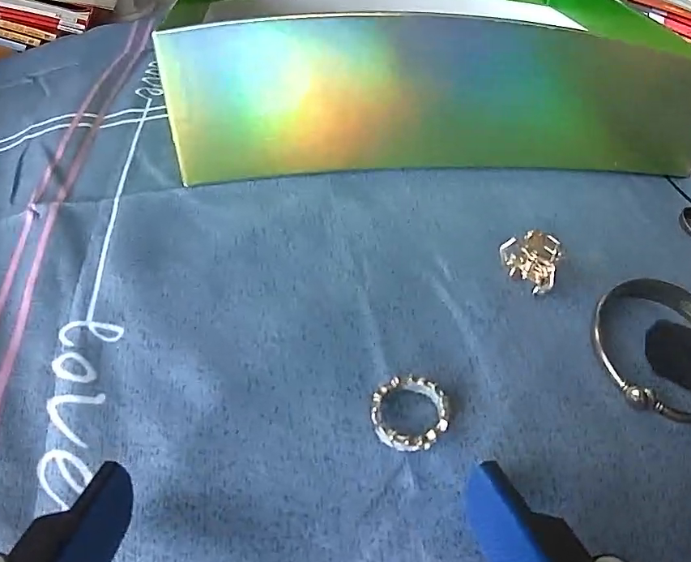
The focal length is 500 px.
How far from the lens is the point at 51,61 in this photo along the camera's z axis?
0.353 meters

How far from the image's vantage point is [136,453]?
121mm

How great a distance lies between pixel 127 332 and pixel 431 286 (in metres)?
0.102

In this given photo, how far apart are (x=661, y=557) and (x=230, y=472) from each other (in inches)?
4.79

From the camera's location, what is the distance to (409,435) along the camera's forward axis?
0.422 ft

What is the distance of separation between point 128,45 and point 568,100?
13.43 inches

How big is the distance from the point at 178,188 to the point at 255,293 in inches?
2.98

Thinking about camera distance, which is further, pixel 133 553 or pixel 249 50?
pixel 249 50

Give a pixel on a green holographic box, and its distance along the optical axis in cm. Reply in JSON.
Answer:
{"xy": [426, 93], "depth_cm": 18.8}

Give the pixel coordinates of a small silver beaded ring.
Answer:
[409,414]

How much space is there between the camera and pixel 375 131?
7.82 inches

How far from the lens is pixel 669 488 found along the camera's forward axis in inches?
4.50

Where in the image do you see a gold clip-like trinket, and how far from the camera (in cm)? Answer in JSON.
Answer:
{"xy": [531, 251], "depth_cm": 16.0}

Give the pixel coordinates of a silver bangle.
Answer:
[637,397]

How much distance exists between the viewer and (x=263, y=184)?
0.208 metres

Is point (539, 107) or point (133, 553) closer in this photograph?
point (133, 553)

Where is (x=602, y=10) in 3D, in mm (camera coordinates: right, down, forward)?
(181, -190, 276)

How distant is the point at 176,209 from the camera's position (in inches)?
7.72

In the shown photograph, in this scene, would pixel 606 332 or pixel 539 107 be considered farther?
pixel 539 107

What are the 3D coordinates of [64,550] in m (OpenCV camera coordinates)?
(-0.048, 0.045, 0.066)

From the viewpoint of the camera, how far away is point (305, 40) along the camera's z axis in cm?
16.6
